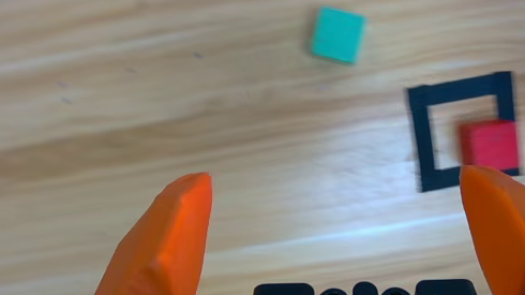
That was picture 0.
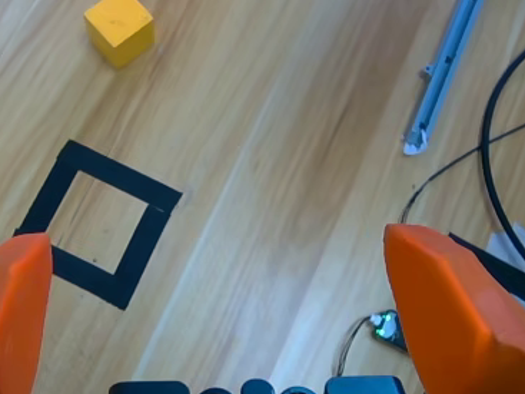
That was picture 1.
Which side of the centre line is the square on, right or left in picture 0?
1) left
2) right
2) right
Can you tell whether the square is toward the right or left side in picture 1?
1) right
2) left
2) left
